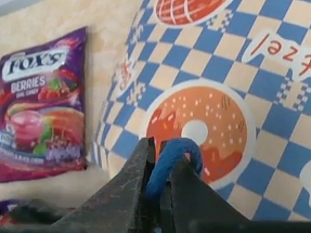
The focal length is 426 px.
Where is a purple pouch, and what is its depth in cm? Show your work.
Pixel: (41, 117)
Edge pixels: (40, 178), (42, 44)
Size in pixels = √((42 - 40)² + (178 - 44)²) = 134 px
True size ≈ 15.5 cm
Distance from the camera = focal length · true size / size in pixels = 426 · 15.5 / 134 = 49.3 cm
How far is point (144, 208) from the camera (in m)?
0.092
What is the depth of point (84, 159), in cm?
45.1
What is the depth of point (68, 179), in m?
0.467
